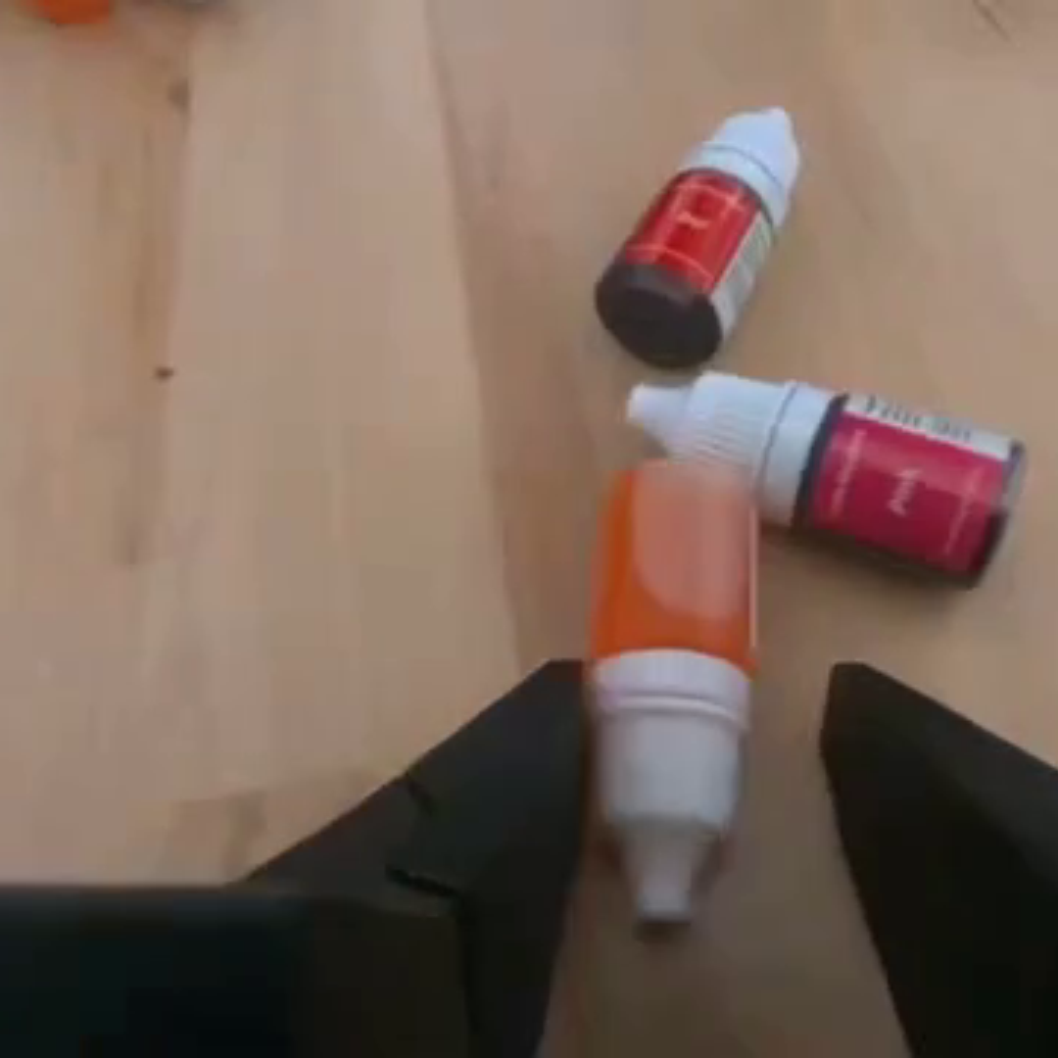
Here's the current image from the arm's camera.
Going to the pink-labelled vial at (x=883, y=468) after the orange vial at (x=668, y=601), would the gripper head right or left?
Right
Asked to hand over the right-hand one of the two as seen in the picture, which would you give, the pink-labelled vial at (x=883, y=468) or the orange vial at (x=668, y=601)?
The pink-labelled vial
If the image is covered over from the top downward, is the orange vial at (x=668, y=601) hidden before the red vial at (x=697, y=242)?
No
